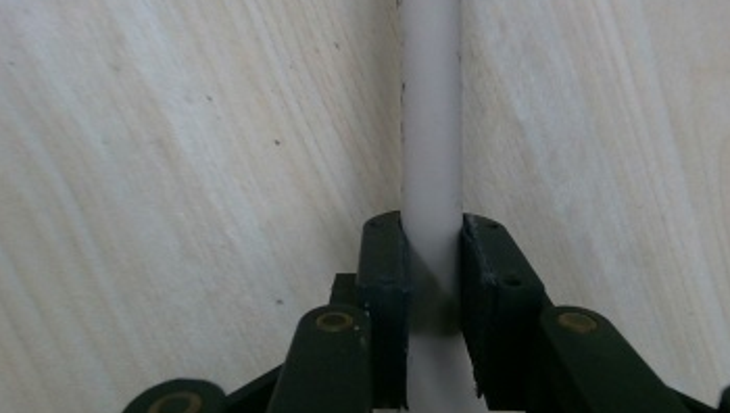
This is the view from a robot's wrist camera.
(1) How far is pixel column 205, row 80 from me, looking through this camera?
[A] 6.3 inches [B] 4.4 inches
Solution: B
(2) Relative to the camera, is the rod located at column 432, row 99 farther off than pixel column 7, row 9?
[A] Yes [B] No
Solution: B
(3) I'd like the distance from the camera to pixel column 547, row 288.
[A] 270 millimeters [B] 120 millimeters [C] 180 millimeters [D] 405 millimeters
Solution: B
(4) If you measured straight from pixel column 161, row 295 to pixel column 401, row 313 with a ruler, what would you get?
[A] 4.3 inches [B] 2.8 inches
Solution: B
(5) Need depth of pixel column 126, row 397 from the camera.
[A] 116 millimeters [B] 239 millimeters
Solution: A
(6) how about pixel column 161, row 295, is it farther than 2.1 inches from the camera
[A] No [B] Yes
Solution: B
